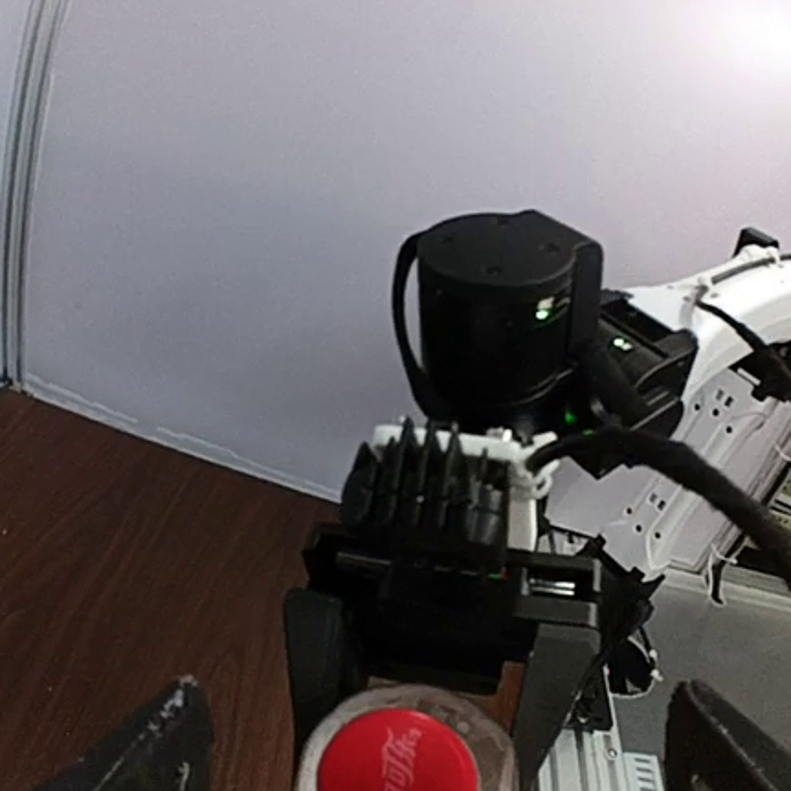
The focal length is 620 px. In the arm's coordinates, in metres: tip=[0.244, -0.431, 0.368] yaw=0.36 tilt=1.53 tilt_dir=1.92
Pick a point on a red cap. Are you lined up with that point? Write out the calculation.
Red cap: pixel (399, 766)
Where the gripper would land if lowered straight down: (421, 752)
Offset right in the image ≈ -0.003 m
Offset up in the image ≈ -0.001 m
Image right, in the arm's axes = (cos(yaw), sin(yaw)) = (cos(0.36), sin(0.36)) = (0.936, 0.352)
Image up, in the arm's axes = (-sin(yaw), cos(yaw)) = (-0.352, 0.936)
Move = offset right × image right + offset up × image up = -0.003 × (0.936, 0.352) + (-0.001) × (-0.352, 0.936) = (-0.002, -0.002) m
Goal = tip + move = (0.244, -0.431) + (-0.002, -0.002) = (0.242, -0.433) m
Length of the move = √((-0.002)² + (-0.002)²) = 0.003 m
Lined up (within 0.02 m)? 0.003 < 0.02, so yes
